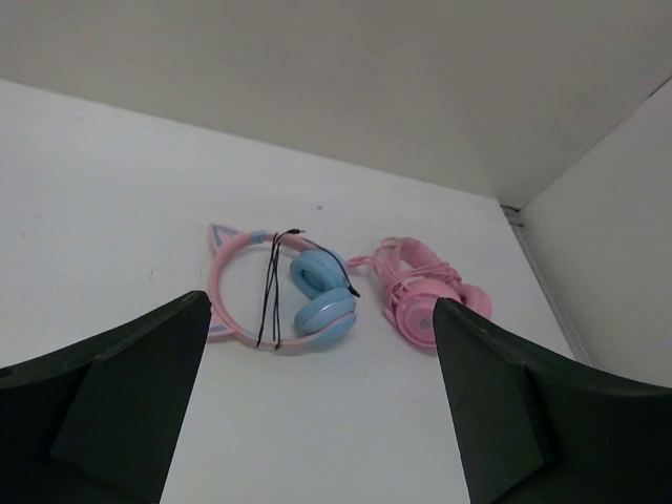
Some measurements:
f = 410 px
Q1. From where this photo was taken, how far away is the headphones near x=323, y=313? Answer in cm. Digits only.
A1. 54.0

